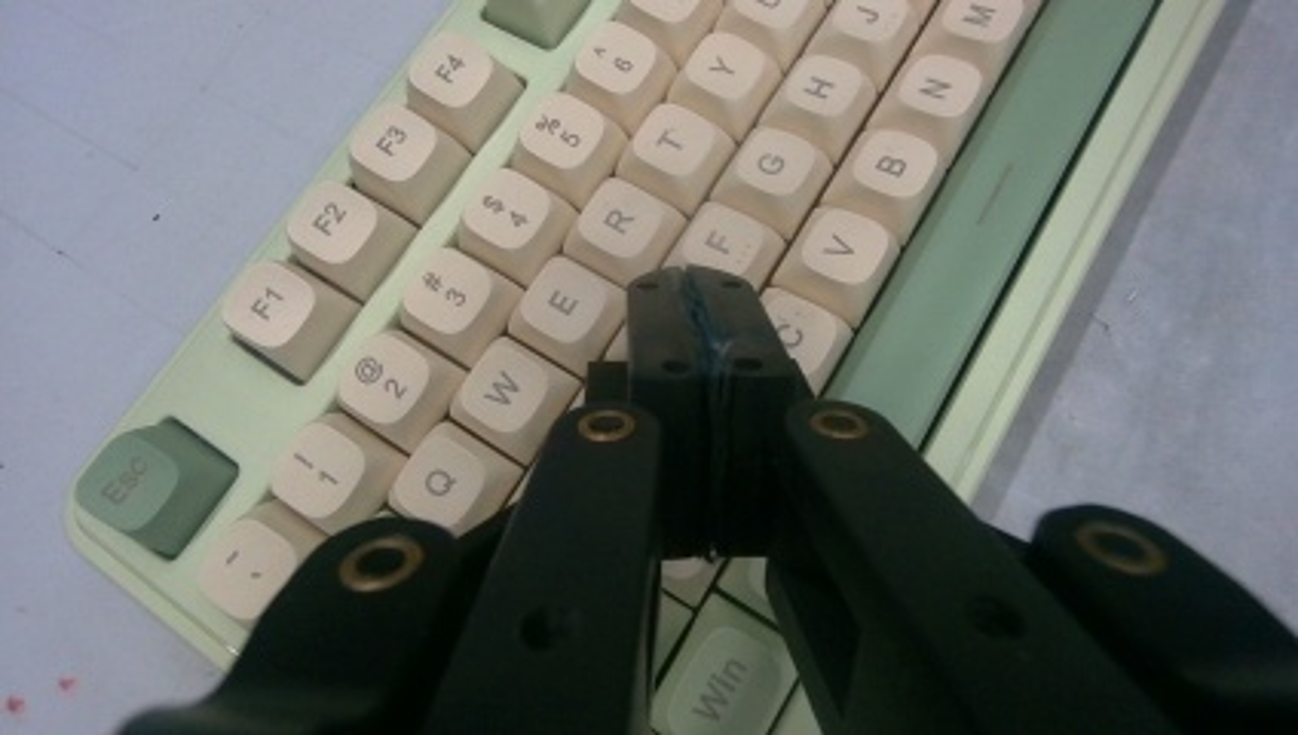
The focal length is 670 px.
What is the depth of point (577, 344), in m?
0.118
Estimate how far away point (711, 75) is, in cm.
12.9
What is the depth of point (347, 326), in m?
0.127
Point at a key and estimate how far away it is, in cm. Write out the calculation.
Position in the image: (564, 307)
Edges: (528, 288), (608, 339)
Apparent size = √((608 − 528)² + (339 − 288)²) = 95 px
True size ≈ 1.7 cm
Distance = focal length × true size ÷ apparent size = 670 × 1.7 ÷ 95 = 12.0 cm
